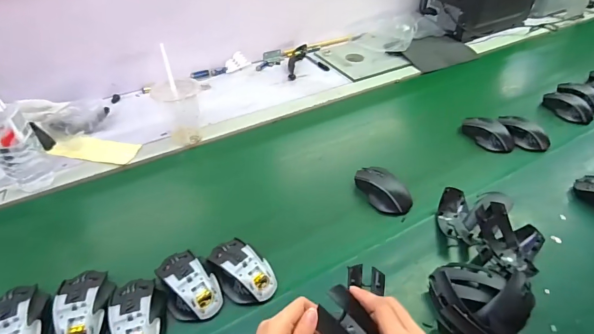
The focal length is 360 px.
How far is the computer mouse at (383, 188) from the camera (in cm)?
67.6
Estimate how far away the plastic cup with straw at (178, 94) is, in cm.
75.3
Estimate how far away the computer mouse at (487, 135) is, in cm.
81.0
